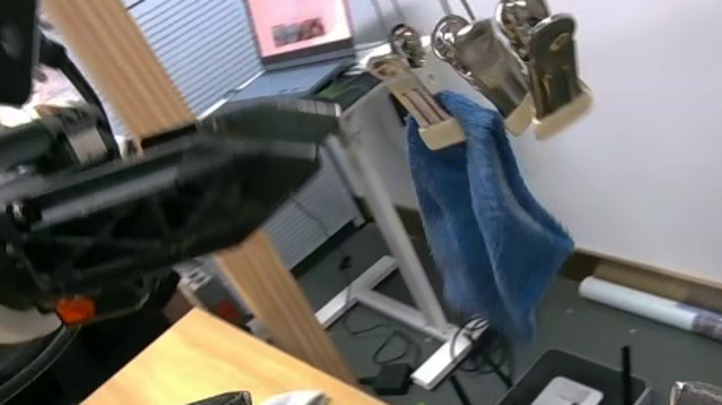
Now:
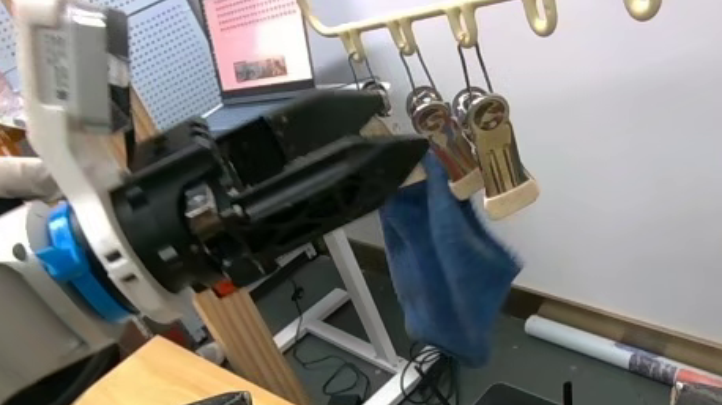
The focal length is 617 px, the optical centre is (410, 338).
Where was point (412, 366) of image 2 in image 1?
[462, 333]
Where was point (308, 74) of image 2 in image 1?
[346, 33]
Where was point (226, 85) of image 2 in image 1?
[265, 52]
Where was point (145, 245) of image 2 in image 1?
moved
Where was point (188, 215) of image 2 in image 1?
moved
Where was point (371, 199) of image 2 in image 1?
moved
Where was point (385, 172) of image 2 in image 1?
moved
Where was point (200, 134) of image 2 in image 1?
moved
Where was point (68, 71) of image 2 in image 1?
moved
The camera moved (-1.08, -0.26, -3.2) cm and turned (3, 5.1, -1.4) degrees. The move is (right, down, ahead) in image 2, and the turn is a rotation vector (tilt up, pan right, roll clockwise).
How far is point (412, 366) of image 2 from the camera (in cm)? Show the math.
In image 1: (462, 333)
Lens distortion: small
Without the rotation = (462, 333) rotated by (-3, -5.1, 1.4) degrees = (407, 366)
Shift in x = 407 - 412 = -5 px, too small to triangulate
Depth by eye ≈ 140.5 cm
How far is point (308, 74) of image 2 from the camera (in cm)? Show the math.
In image 1: (346, 33)
Lens distortion: small
Without the rotation = (346, 33) rotated by (-3, -5.1, 1.4) degrees = (299, 67)
Shift in x = 299 - 308 = -9 px, too small to triangulate
Depth by eye ≈ 124.7 cm
